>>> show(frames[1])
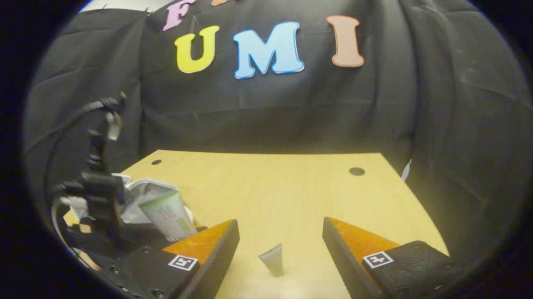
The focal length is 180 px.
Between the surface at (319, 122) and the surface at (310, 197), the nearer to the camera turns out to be the surface at (310, 197).
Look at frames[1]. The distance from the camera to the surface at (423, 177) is 48.2 cm.
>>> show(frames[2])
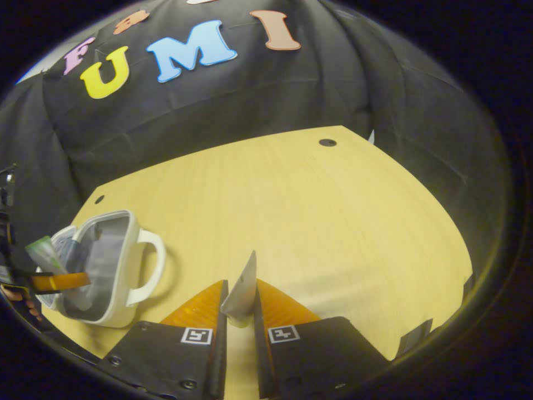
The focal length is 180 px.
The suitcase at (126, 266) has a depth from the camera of 18.4 cm.
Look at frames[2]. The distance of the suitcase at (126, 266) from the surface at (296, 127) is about 75.0 cm.
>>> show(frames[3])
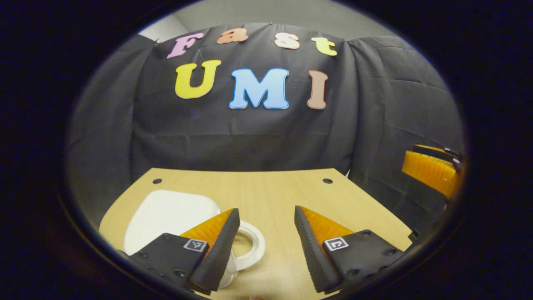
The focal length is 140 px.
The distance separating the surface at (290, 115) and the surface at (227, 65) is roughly 60.6 cm.
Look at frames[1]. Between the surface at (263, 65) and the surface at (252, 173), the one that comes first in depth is the surface at (252, 173).
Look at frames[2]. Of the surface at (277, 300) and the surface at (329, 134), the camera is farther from the surface at (329, 134).
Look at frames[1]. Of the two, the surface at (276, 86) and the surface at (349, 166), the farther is the surface at (276, 86).
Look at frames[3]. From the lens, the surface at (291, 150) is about 90.5 cm away.
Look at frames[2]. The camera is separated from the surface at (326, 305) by 18.0 cm.
